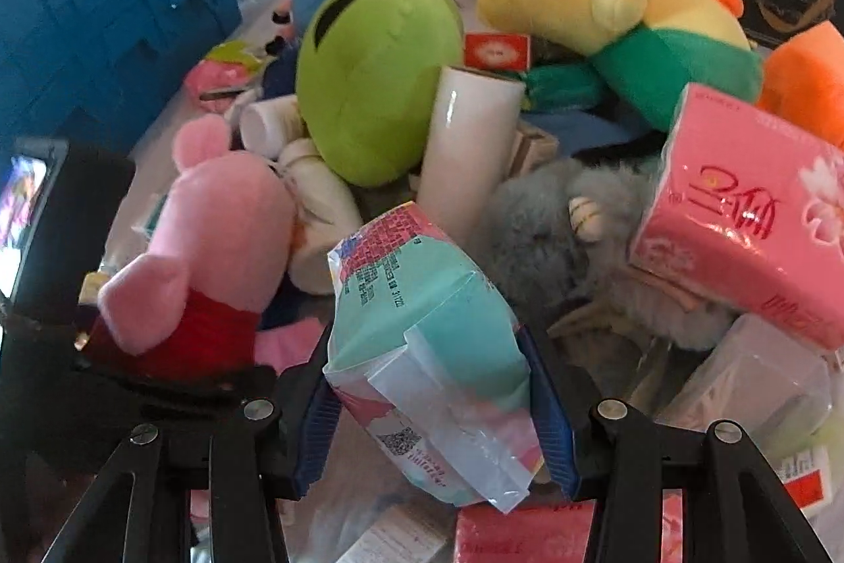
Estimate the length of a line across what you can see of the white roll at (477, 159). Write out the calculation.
Actual span ≈ 4.7 cm
Endpoints: (425, 149), (512, 167)
Span in pixels = √((512 - 425)² + (167 - 149)²) = 89 px
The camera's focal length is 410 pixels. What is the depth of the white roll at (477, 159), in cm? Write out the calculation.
Distance from the camera = focal length × actual span / span in pixels = 410 × 4.7 / 89 = 21.7 cm
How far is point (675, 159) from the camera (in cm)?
13.2
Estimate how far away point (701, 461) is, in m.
0.058
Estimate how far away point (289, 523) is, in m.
0.161
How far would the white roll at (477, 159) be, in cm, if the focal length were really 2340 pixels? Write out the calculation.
Distance from the camera = focal length × actual span / span in pixels = 2340 × 4.7 / 89 = 123.6 cm
